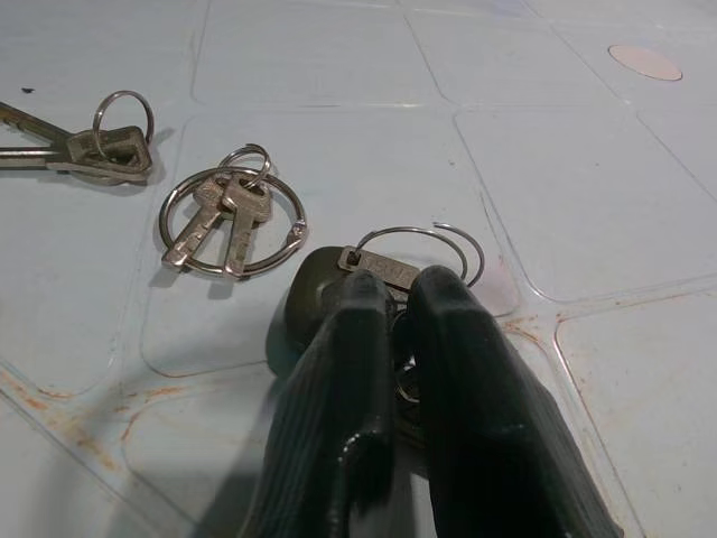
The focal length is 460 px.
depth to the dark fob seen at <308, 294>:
4.7 in
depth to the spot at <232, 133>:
6.3 in
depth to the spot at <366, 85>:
7.9 in
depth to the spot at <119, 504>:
3.3 in
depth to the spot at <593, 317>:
5.2 in
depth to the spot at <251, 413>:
3.9 in
